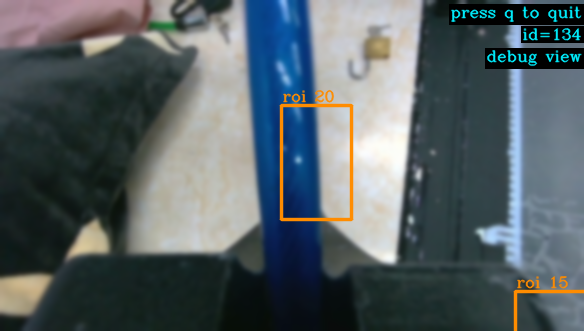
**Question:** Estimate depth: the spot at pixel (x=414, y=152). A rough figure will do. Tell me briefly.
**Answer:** Somewhere near 0.40 meters.

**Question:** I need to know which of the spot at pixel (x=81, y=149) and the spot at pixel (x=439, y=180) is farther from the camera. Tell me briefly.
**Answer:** The spot at pixel (x=439, y=180) is farther.

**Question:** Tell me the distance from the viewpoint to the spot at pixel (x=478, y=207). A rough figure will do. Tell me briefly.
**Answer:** Estimated at 0.36 meters.

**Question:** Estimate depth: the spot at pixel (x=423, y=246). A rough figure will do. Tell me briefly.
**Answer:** Looks like 0.36 meters.

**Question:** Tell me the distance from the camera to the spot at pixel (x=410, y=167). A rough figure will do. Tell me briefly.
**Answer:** I'd say 0.39 meters.

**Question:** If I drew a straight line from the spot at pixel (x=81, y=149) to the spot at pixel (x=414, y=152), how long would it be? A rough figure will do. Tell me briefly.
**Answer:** 0.40 meters or so.

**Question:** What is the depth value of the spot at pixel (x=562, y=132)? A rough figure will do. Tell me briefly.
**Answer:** The camera is 0.37 meters from the spot at pixel (x=562, y=132).

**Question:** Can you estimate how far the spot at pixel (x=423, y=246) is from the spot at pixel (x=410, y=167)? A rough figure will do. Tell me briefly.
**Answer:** Somewhere around 0.10 meters.

